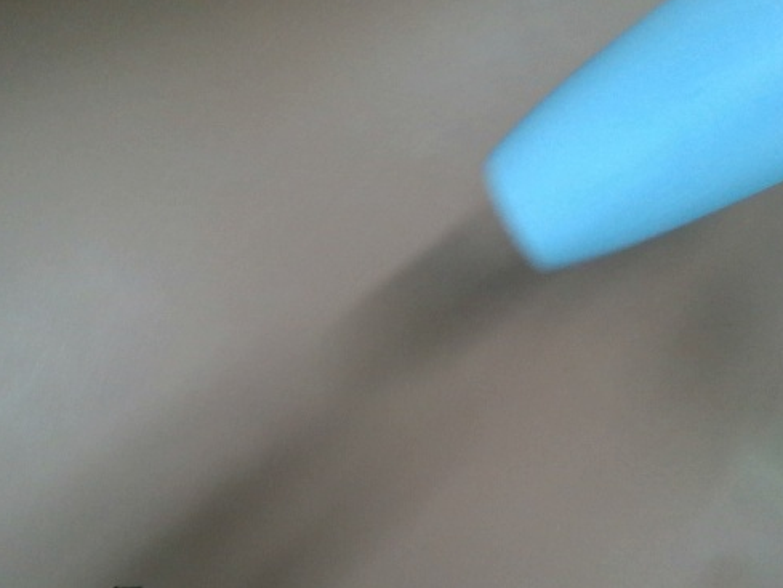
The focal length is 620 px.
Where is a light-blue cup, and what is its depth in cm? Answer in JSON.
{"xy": [722, 95], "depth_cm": 21.0}
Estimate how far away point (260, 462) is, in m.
0.456
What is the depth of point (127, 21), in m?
0.430
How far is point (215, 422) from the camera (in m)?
0.444
